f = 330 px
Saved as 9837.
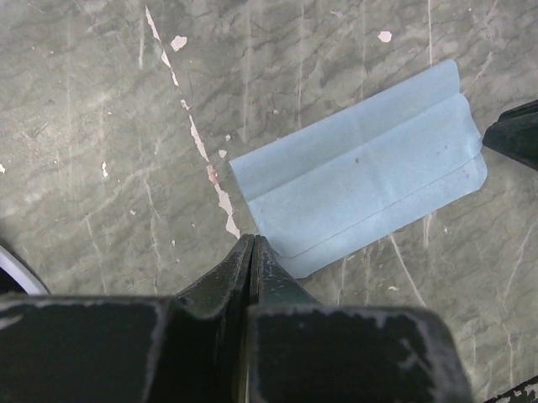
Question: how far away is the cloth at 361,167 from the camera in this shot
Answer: 0.181 meters

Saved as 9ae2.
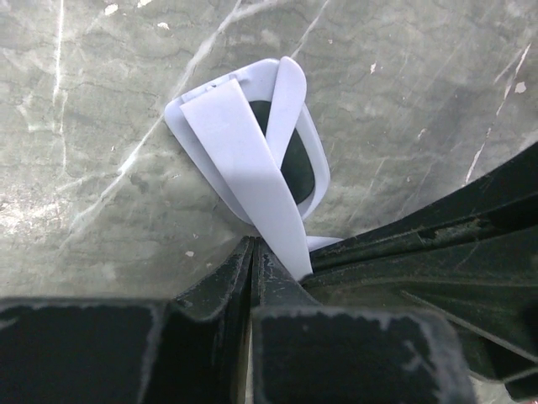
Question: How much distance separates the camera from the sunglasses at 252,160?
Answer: 0.103 meters

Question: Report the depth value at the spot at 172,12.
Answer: 0.119 meters

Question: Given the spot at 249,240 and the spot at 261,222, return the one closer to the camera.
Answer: The spot at 261,222

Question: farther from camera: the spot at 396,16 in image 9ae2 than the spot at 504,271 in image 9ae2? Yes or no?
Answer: Yes

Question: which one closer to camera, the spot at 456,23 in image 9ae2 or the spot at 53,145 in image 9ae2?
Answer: The spot at 53,145 in image 9ae2

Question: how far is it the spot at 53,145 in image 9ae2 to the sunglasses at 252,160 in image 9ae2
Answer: 0.076 meters

